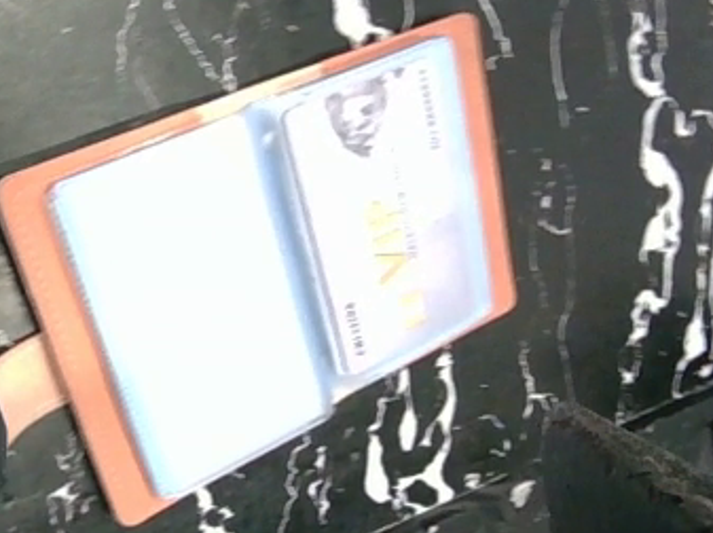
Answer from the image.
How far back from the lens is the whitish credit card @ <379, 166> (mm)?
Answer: Estimated at 273 millimeters.
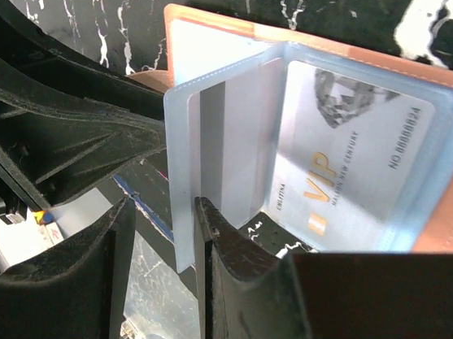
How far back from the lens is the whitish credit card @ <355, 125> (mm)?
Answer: Estimated at 130 millimeters.
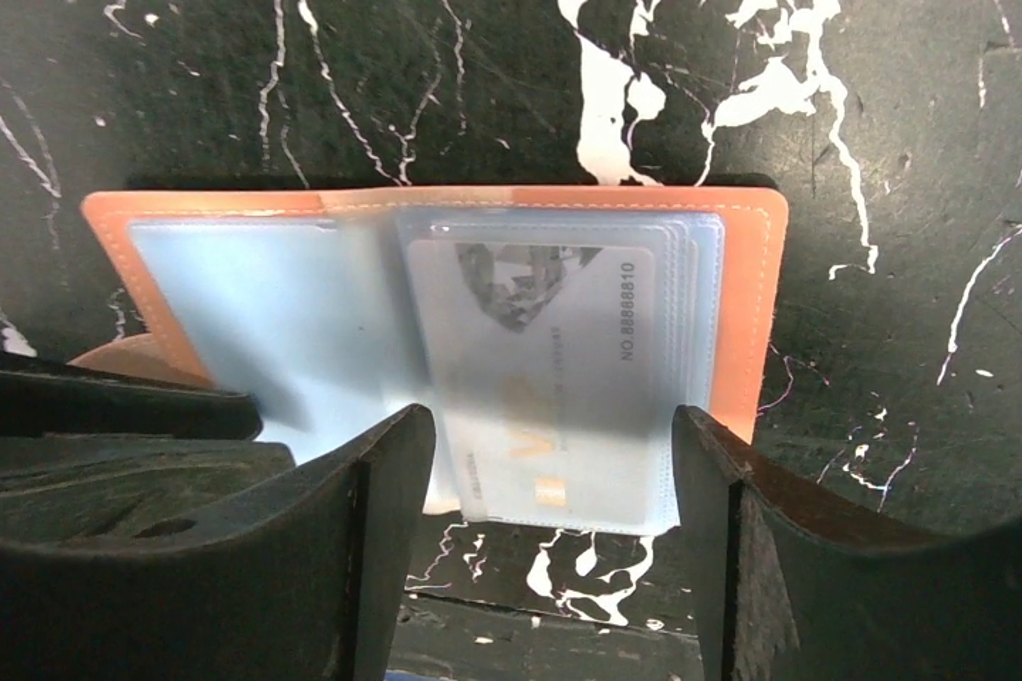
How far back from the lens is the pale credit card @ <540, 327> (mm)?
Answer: Estimated at 140 millimeters.
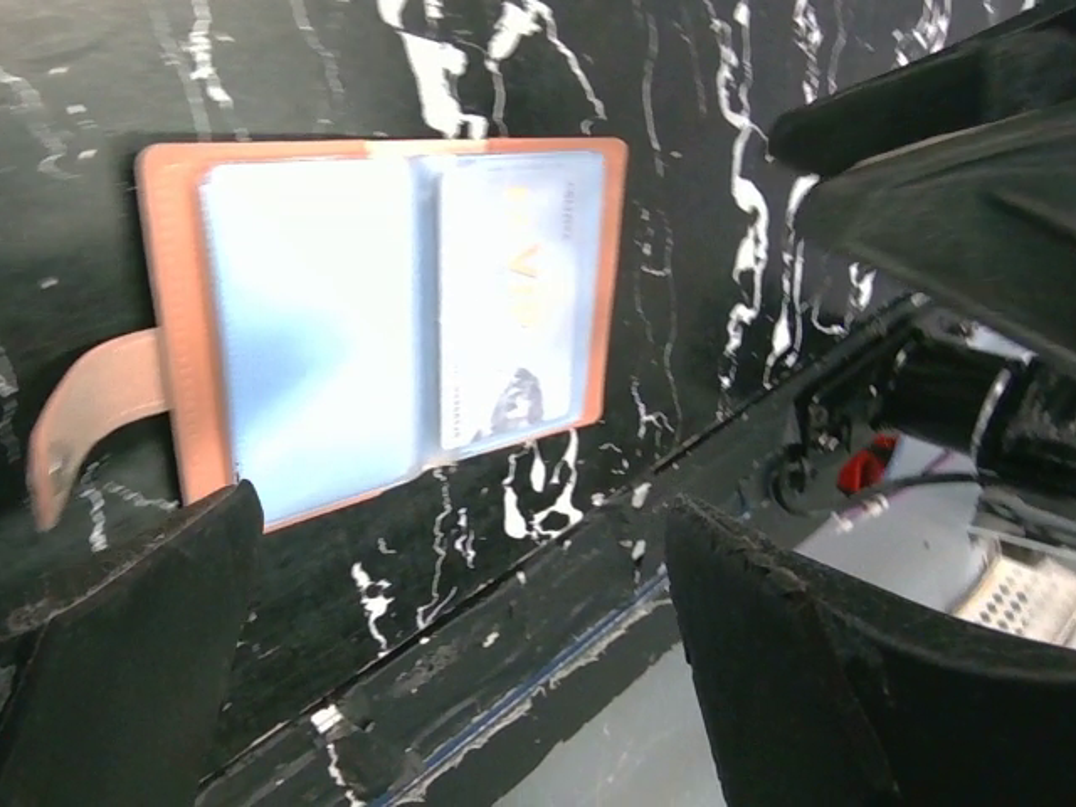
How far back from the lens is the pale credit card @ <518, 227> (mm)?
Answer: Estimated at 223 millimeters.
